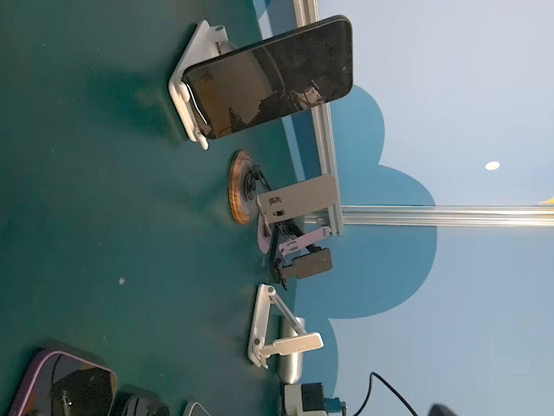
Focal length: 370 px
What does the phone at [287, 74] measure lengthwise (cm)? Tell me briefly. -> The maximum extent of the phone at [287, 74] is roughly 14 centimeters.
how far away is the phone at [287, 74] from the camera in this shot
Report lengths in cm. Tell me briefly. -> Looking through the camera, the phone at [287, 74] is about 31 centimeters away.
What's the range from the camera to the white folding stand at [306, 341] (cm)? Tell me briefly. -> The camera sees the white folding stand at [306, 341] at a depth of 54 centimeters.
